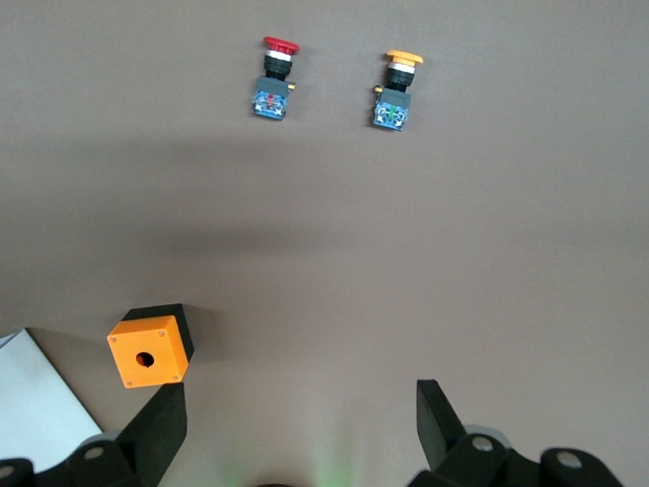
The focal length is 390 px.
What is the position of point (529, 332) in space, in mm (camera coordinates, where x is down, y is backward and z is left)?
(124, -553, -288)

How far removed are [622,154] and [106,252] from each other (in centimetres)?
64.4

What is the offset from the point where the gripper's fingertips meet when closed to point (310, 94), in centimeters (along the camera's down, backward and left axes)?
(-22.6, -27.1, 0.7)

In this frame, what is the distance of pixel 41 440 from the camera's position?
0.480 metres

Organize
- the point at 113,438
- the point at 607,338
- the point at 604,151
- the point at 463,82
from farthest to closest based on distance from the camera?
the point at 607,338 → the point at 604,151 → the point at 463,82 → the point at 113,438

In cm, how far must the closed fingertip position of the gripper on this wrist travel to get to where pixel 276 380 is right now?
42.5

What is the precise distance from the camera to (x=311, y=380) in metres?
0.565

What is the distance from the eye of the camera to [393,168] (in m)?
0.466

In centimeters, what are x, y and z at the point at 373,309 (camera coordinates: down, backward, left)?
(8.7, -52.9, -6.3)

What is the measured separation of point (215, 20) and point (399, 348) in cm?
46.1

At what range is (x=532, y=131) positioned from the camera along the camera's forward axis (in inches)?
18.03

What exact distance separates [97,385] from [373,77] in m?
0.550

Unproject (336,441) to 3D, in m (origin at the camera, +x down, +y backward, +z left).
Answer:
(0.305, -0.606, -0.014)

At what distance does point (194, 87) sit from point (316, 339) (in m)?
0.349

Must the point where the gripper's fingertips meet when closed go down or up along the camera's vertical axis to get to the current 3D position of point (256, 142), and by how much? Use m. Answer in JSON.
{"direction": "up", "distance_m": 0.177}

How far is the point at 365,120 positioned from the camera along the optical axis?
1.463ft

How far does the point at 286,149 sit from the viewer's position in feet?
1.487

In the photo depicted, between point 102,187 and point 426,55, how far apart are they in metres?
0.399

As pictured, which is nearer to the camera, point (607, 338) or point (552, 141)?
point (552, 141)

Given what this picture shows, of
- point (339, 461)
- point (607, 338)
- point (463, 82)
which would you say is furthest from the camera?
point (339, 461)

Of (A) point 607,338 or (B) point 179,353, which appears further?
(A) point 607,338

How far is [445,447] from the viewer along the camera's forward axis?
0.115 metres

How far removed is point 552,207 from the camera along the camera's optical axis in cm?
49.1

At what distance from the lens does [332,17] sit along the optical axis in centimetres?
40.9

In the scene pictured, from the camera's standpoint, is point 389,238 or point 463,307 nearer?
point 389,238

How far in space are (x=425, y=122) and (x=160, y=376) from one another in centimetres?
43.9

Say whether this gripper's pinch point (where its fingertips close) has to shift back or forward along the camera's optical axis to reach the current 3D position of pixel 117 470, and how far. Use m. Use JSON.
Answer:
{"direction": "back", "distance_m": 0.068}
